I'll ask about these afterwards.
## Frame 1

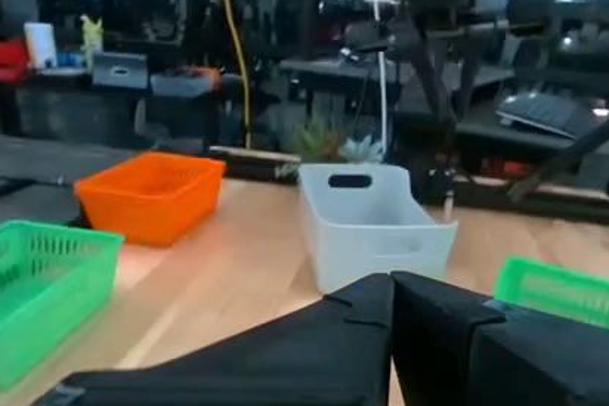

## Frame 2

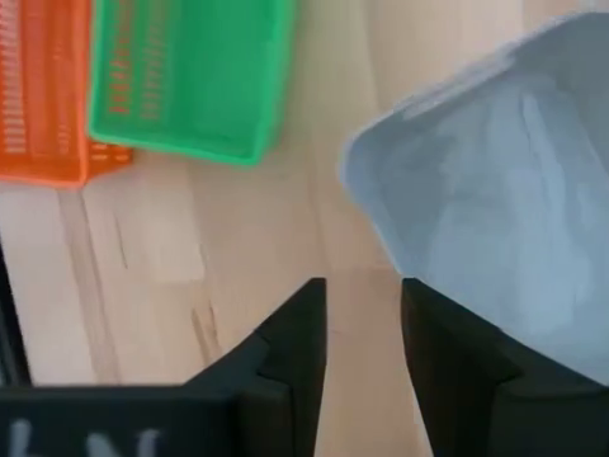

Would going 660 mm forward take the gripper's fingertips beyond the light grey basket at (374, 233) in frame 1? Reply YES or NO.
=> YES
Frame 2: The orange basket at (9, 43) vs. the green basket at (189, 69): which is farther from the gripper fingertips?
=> orange basket
